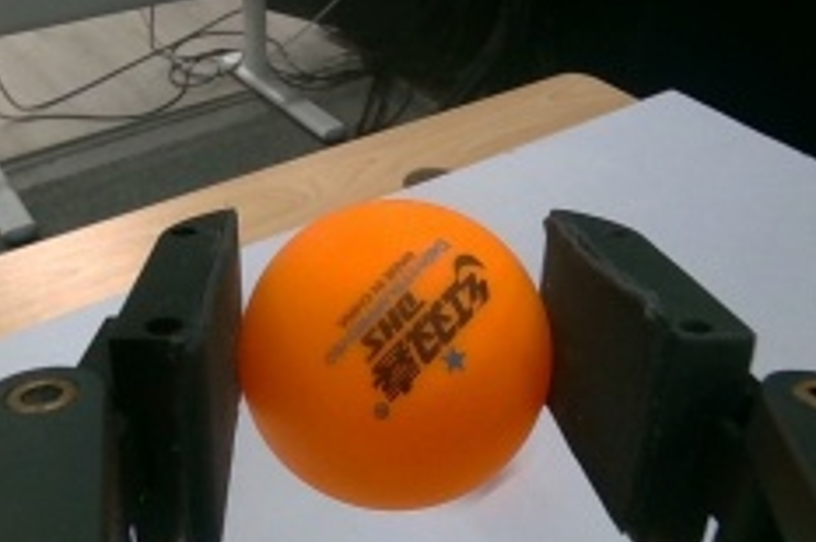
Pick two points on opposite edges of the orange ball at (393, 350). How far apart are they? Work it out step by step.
Physical size: about 4.4 cm
Endpoints: (393, 201), (393, 508)
Size in the image = 508 - 201 = 307 px
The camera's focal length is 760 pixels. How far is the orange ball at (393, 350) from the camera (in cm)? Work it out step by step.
Distance from the camera = focal length * physical size / size in the image = 760 * 4.4 / 307 = 10.9 cm
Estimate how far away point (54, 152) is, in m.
1.838
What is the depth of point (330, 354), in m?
0.101
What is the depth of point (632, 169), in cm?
55.7
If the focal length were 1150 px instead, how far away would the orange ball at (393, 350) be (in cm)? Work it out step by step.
Distance from the camera = focal length * physical size / size in the image = 1150 * 4.4 / 307 = 16.5 cm
